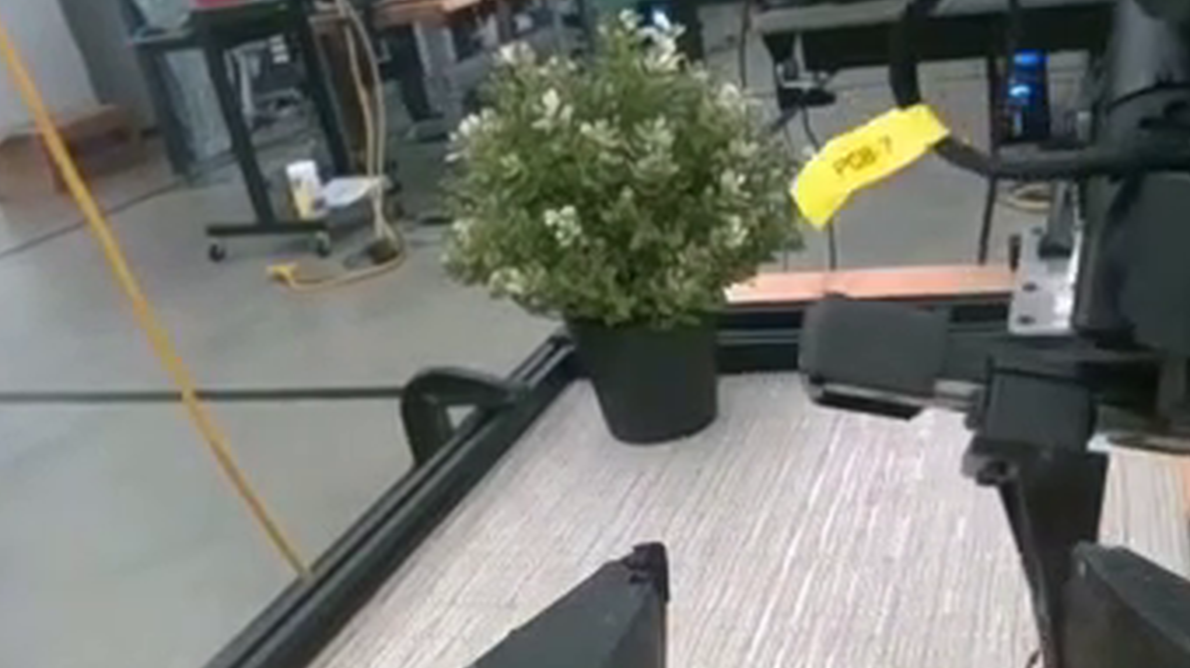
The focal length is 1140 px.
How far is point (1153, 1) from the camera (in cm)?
23.1
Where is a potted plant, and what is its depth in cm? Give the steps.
Location: (621, 166)
Edge pixels: (534, 310), (746, 98)
Span in the image = sqrt((746 - 534)^2 + (310 - 98)^2) = 300 px
True span: about 14.9 cm
Depth = focal length * true span / span in the image = 1140 * 14.9 / 300 = 56.6 cm
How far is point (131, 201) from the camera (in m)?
5.46
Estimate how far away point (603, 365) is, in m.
0.61
